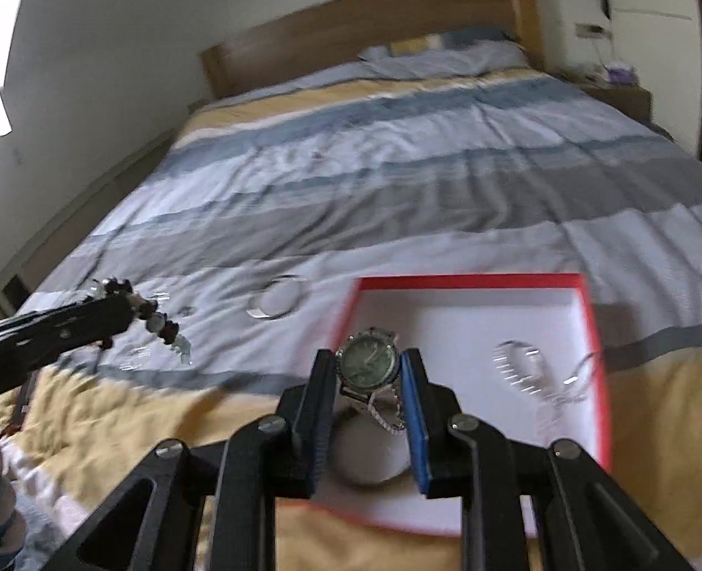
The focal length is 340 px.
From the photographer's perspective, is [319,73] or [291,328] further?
[319,73]

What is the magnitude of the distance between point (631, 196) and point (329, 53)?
64.07 inches

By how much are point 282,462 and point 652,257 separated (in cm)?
38.2

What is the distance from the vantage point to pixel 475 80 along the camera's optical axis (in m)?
1.05

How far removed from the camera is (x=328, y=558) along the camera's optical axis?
0.17 metres

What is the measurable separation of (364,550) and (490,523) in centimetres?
18.2

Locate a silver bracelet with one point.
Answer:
(518,364)

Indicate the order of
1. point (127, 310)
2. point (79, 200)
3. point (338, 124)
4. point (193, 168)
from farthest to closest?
point (79, 200) > point (193, 168) > point (338, 124) > point (127, 310)

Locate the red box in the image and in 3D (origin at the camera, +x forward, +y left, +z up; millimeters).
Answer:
[586,319], at (216, -179, -28)

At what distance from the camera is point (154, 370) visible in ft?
1.16

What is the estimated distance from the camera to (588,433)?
182mm

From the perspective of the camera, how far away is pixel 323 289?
383mm

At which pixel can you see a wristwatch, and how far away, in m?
[367,364], 0.118 m

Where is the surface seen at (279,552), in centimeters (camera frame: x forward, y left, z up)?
(18.5, 5.4, -19.1)

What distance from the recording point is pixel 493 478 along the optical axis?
0.06m

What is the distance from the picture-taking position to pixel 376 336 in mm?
124

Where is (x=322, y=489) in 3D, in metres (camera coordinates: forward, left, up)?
(0.218, 0.023, -0.150)

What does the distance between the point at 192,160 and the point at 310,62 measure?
34.05 inches

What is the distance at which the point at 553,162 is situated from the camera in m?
0.45

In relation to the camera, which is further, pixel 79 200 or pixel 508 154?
pixel 79 200
